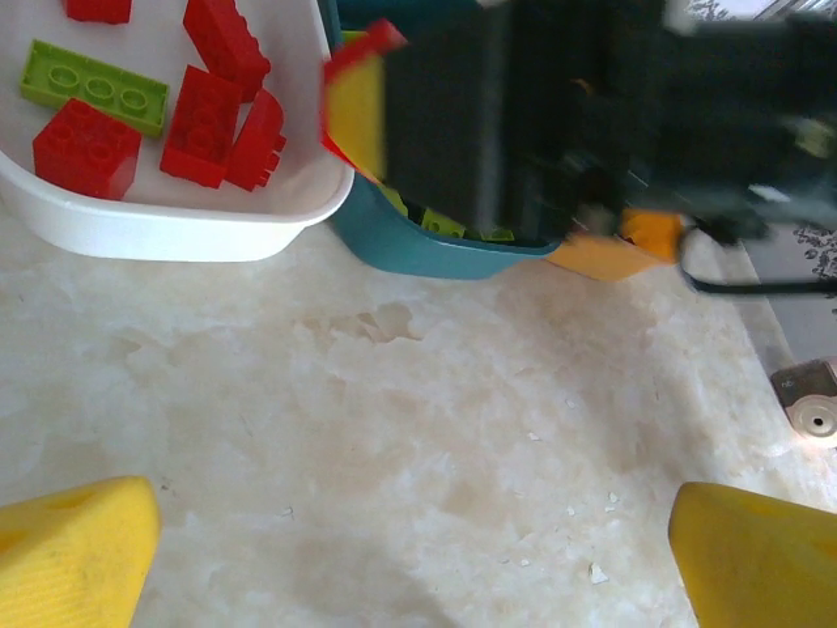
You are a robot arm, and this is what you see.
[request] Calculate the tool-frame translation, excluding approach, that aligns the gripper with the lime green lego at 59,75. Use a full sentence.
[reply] Move the gripper 7.2 in to the left and 2.7 in up.
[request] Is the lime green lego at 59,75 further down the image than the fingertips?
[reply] No.
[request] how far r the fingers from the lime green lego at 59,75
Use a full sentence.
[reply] Measured from the fingertips, the lime green lego at 59,75 is 11.5 in away.
